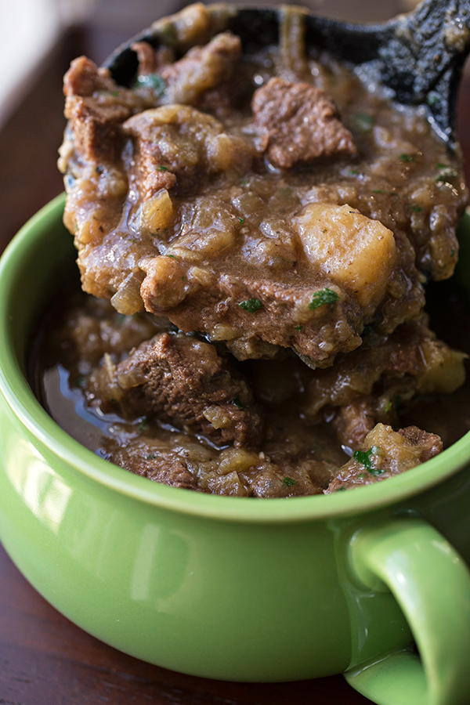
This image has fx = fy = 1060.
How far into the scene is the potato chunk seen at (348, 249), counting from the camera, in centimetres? 21.0
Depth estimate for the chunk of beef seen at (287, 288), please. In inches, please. 8.1
